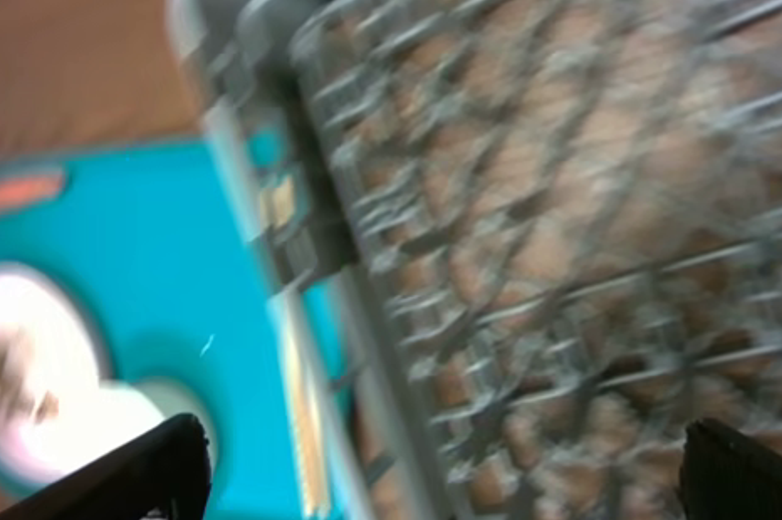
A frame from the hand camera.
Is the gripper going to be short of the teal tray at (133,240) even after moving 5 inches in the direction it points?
Yep
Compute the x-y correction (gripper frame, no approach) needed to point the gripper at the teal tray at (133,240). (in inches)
9.8 inches left and 4.1 inches down
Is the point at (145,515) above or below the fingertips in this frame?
Below
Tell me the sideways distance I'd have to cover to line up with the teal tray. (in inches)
9.8 inches left
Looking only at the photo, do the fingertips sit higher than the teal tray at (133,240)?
Nope
